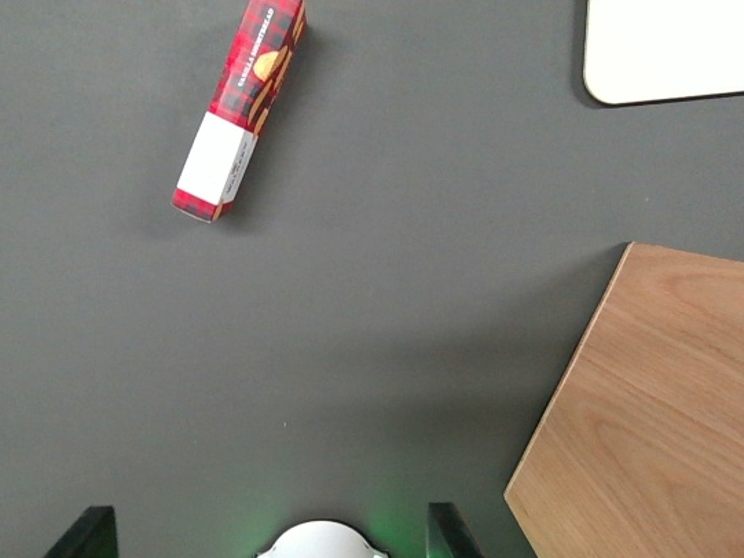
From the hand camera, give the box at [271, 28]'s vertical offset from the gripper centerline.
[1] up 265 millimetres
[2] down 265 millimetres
[1]
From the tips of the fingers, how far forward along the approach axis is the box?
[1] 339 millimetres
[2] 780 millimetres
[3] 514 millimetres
[1]
